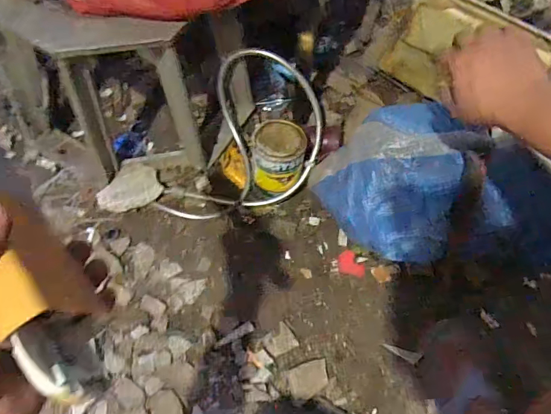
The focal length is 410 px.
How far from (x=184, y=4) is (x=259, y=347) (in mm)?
571

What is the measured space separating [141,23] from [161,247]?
0.403m

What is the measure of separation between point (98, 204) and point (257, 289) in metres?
0.371

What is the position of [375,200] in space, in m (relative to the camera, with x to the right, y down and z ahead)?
(0.170, -0.011, 0.701)

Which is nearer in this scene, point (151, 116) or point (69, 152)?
point (69, 152)

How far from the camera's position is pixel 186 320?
754mm

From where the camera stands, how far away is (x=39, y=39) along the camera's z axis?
62.2cm

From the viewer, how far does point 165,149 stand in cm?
96.2

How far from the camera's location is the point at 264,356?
731 millimetres

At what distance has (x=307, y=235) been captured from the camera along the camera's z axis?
2.754ft

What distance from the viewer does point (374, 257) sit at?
0.810 metres

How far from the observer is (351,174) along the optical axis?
29.14 inches

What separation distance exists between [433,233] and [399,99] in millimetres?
421

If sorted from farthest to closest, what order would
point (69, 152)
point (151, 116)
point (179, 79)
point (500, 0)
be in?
point (151, 116)
point (69, 152)
point (500, 0)
point (179, 79)

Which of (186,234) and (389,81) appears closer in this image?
(186,234)

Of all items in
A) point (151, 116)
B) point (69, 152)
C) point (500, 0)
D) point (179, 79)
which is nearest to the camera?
point (179, 79)

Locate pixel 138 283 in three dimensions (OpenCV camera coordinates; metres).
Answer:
(-0.257, 0.144, 0.779)

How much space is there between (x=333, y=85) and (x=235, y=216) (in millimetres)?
411

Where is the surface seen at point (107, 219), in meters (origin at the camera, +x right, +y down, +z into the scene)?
(-0.339, 0.026, 0.833)

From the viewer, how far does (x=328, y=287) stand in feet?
2.607

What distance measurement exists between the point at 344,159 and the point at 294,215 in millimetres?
167

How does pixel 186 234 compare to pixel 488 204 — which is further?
pixel 186 234

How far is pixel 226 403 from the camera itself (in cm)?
69.5
